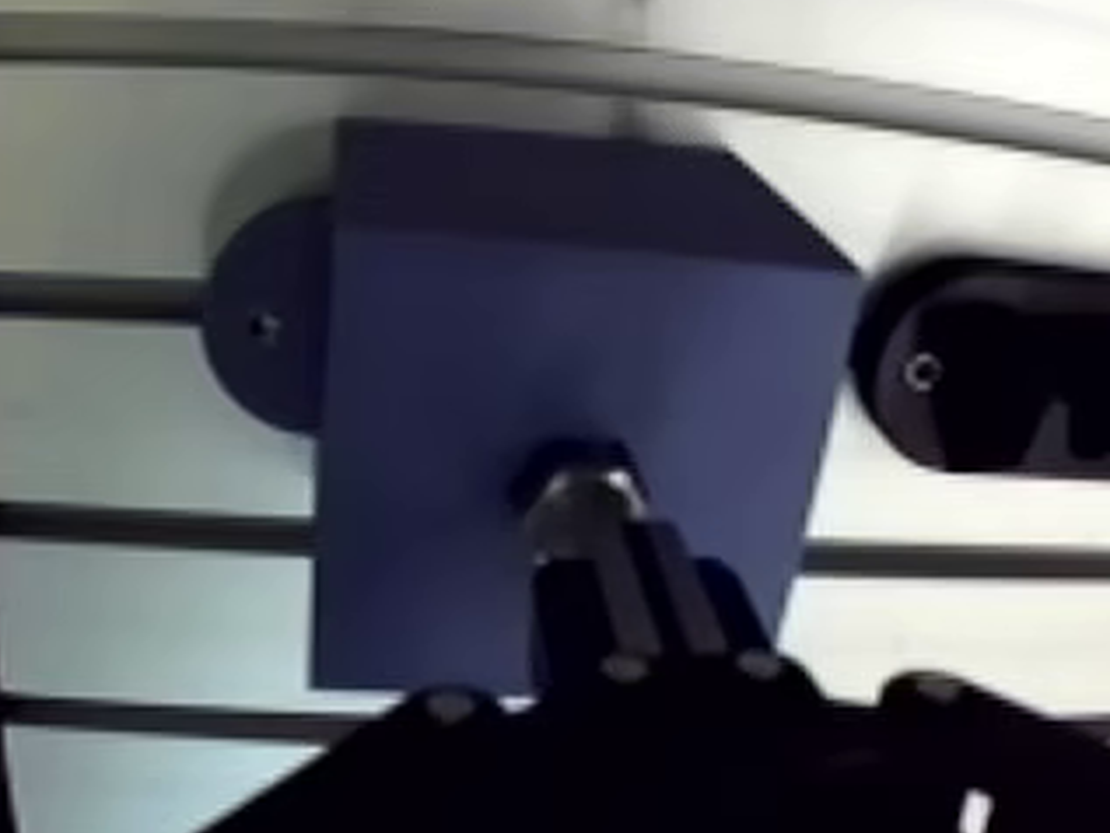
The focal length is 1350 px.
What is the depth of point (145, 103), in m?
0.236
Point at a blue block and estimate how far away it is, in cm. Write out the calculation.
Location: (583, 288)
Opposite edges: (324, 404), (824, 434)
Apparent size = sqrt((824 - 324)^2 + (434 - 404)^2) = 501 px
Physical size: about 7.3 cm
Depth = focal length * physical size / apparent size = 1350 * 7.3 / 501 = 19.7 cm
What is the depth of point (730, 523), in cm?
19.6
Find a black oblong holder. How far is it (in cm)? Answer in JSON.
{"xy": [1041, 372], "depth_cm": 23.3}
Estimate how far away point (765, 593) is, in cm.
20.2
